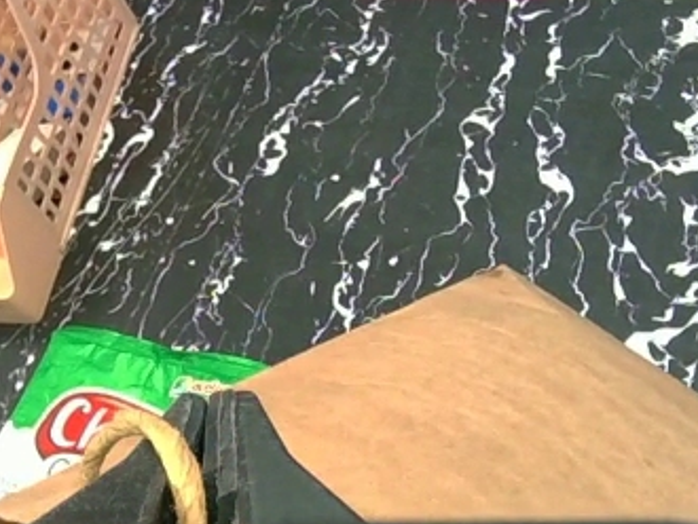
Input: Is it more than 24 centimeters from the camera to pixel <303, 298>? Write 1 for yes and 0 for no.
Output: 1
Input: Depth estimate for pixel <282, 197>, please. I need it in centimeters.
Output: Pixel <282, 197> sits about 63.6 centimeters away.
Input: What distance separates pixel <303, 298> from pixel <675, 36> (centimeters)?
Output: About 32.2 centimeters apart.
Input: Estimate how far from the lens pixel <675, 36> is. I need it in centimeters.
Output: The depth is 62.3 centimeters.
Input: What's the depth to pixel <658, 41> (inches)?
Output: The depth is 24.6 inches.
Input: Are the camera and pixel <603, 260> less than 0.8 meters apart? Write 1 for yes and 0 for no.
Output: 1
